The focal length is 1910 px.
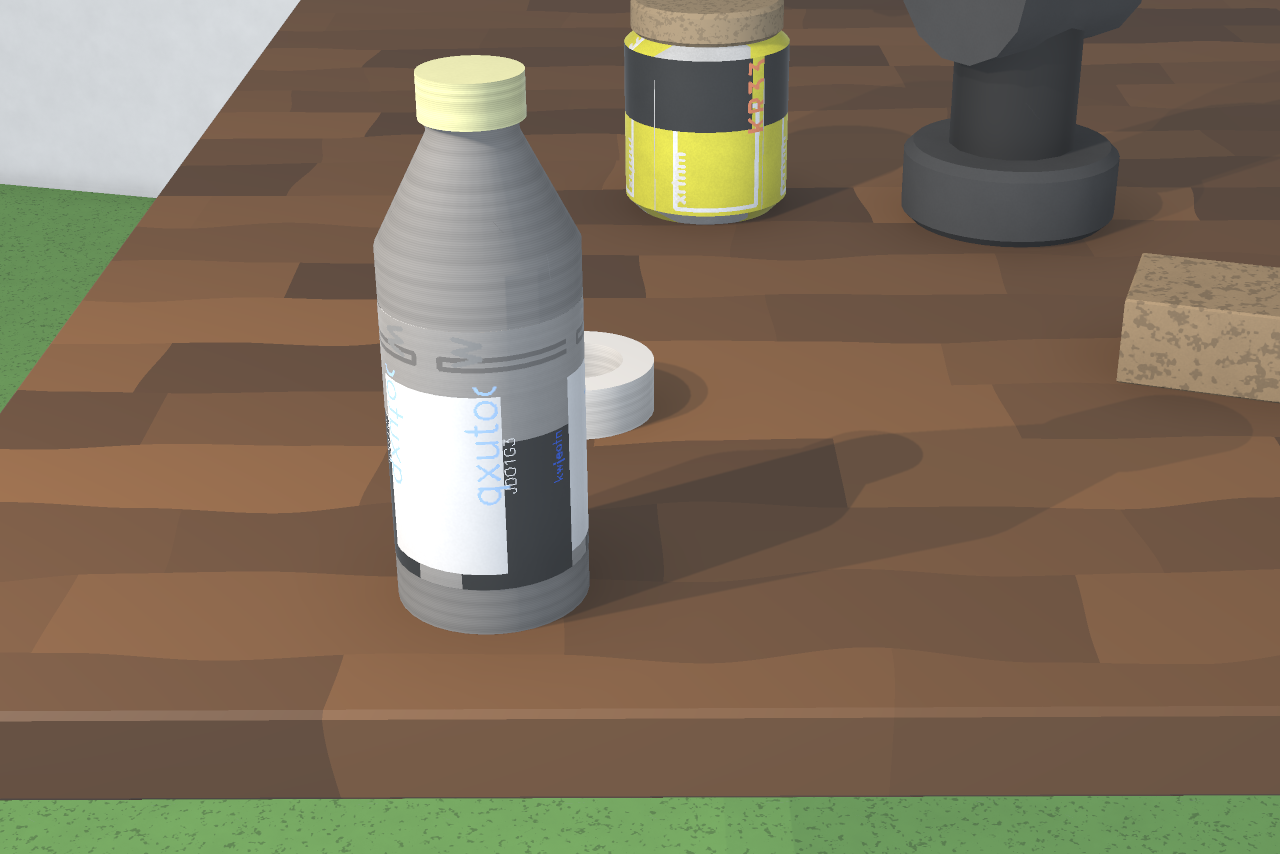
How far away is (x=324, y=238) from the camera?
86.9 cm

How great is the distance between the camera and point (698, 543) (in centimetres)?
60.7

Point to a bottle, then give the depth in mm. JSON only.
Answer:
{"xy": [483, 363], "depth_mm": 522}

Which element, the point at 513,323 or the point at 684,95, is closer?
the point at 513,323

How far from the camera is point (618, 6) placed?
1275 mm

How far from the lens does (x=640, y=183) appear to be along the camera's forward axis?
88.3 centimetres

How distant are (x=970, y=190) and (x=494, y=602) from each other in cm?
37.7

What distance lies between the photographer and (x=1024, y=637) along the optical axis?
55.5 cm

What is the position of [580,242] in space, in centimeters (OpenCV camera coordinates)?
(-1.7, -5.2, 53.4)

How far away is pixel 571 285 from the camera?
0.530 metres

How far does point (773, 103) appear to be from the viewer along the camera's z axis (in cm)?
86.5

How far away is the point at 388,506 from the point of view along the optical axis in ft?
2.074

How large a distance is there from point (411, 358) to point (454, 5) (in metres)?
0.802

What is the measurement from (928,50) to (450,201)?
711mm

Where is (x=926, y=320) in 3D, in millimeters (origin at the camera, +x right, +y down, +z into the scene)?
(116, -43, 774)

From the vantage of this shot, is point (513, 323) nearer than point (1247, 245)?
Yes
